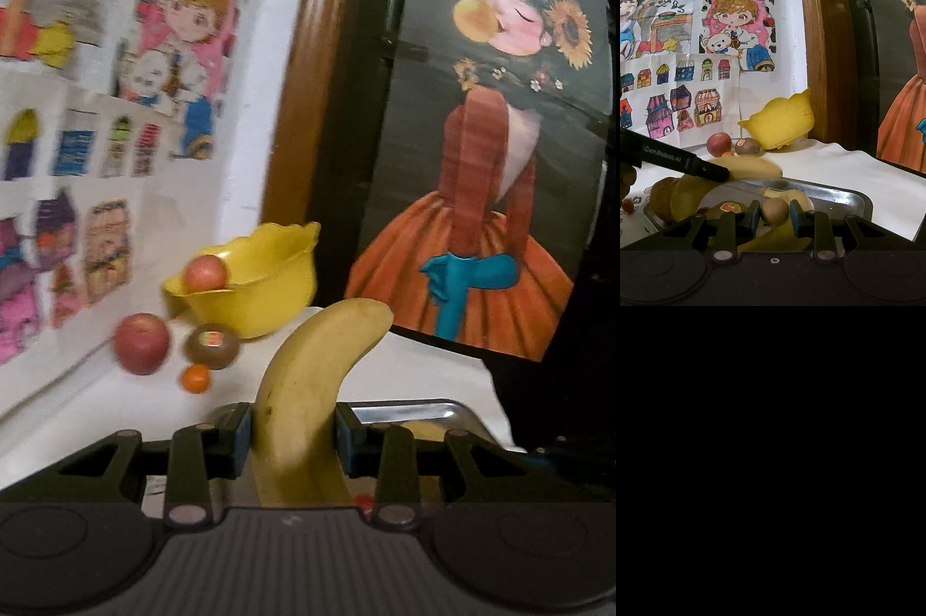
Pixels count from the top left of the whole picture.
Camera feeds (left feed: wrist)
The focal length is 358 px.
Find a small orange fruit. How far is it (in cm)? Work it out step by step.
Position in the image: (195, 377)
Opposite edges: (179, 378), (211, 378)
Span in pixels = 211 - 179 = 32 px
Actual span ≈ 3.4 cm
Depth = focal length × actual span / span in pixels = 358 × 3.4 / 32 = 38.0 cm
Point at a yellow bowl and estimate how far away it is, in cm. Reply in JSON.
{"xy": [260, 290], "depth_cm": 40.4}
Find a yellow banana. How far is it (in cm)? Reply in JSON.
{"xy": [314, 384], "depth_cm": 14.6}
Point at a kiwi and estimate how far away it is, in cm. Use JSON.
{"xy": [212, 345], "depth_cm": 39.2}
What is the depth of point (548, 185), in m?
0.653
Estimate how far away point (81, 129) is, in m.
0.238
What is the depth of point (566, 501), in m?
0.050
